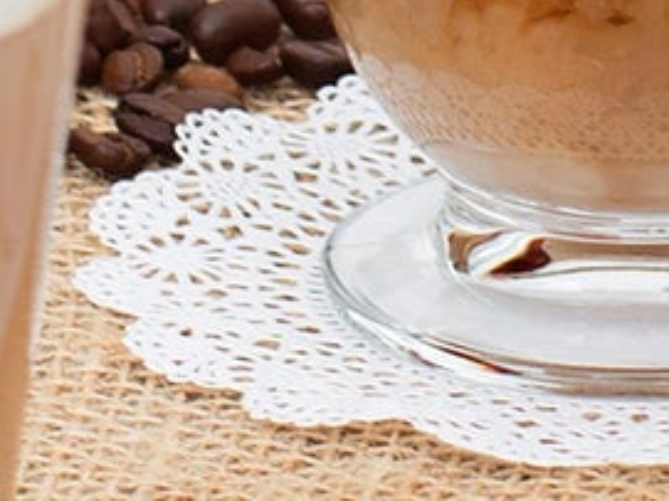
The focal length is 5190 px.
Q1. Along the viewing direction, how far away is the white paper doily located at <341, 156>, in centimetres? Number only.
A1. 65.6

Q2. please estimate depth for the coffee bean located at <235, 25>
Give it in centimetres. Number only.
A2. 67.3

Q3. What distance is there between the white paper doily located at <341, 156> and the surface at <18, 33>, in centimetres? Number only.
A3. 17.5

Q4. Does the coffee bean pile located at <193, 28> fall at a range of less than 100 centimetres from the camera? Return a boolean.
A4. true

